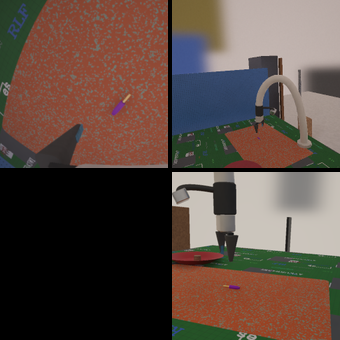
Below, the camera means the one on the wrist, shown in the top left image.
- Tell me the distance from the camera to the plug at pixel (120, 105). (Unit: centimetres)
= 22.1
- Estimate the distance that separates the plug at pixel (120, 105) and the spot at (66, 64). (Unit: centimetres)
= 10.5
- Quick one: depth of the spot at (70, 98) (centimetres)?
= 24.9
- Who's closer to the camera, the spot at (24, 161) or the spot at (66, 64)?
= spot at (66, 64)
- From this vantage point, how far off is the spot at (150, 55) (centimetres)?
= 19.2
